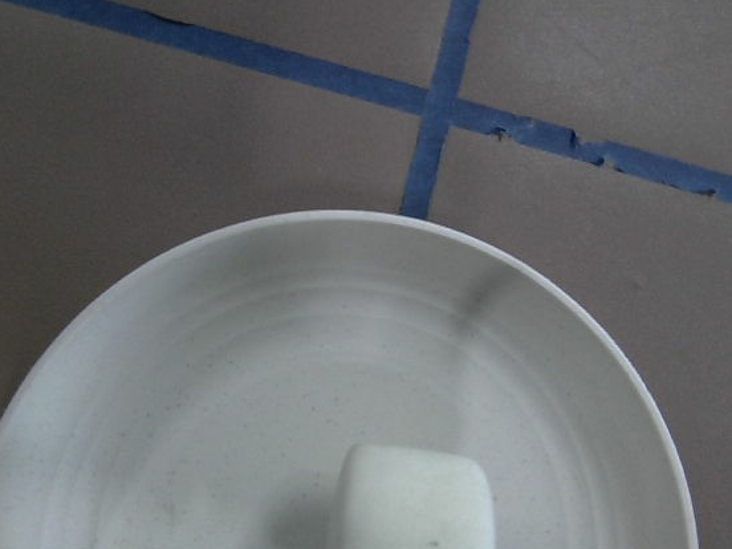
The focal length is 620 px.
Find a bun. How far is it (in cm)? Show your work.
Location: (414, 527)
Edges: (330, 531), (495, 531)
Size in the image = 495 - 330 = 165 px
Physical size ~ 3.7 cm
Depth = focal length * physical size / size in the image = 620 * 3.7 / 165 = 13.9 cm
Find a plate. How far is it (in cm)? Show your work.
Location: (129, 419)
Edges: (4, 414), (659, 414)
Size in the image = 659 - 4 = 655 px
Physical size ~ 18.3 cm
Depth = focal length * physical size / size in the image = 620 * 18.3 / 655 = 17.3 cm
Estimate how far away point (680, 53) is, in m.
0.219
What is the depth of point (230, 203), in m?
0.201
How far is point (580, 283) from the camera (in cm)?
20.7
